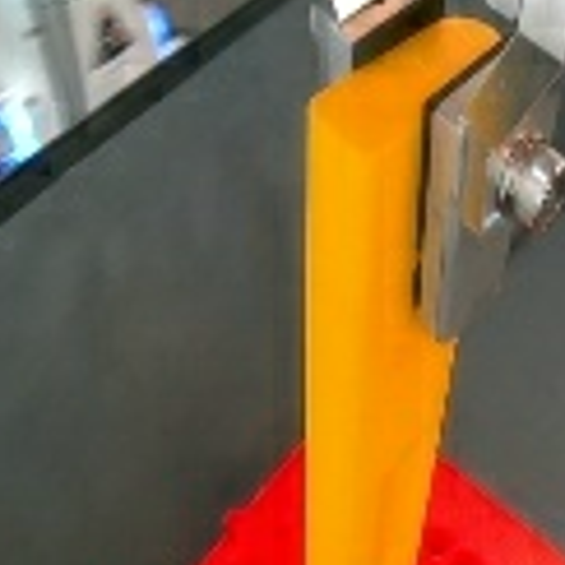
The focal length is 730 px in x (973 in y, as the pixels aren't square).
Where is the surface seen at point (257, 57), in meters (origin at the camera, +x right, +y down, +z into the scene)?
(-0.015, -0.110, 0.503)

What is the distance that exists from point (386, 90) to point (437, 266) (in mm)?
25

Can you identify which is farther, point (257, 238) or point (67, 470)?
point (257, 238)

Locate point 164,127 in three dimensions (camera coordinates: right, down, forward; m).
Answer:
(-0.070, -0.070, 0.466)

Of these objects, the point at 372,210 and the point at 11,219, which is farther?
the point at 11,219

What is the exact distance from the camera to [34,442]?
0.407m

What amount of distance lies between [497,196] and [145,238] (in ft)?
1.157

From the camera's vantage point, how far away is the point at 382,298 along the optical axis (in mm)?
140

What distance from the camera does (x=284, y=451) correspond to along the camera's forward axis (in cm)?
47.5

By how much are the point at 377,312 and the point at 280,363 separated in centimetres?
34.3

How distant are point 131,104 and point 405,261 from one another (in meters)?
0.359

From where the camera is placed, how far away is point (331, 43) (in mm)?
132

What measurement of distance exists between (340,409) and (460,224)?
4.4 centimetres

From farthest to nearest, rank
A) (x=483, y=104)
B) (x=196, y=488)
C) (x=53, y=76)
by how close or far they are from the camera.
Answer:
(x=53, y=76) → (x=196, y=488) → (x=483, y=104)

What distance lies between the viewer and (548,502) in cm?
45.8

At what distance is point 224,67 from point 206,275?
0.343 feet

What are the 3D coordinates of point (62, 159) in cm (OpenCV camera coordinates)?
(-12.3, -5.1, 43.9)

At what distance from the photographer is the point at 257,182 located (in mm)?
490

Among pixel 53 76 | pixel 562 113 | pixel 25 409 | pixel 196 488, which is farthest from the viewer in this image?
pixel 562 113

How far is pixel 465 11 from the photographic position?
596mm

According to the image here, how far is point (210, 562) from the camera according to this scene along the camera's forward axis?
41.1 cm

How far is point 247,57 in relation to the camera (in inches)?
19.68

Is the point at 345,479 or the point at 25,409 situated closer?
the point at 345,479
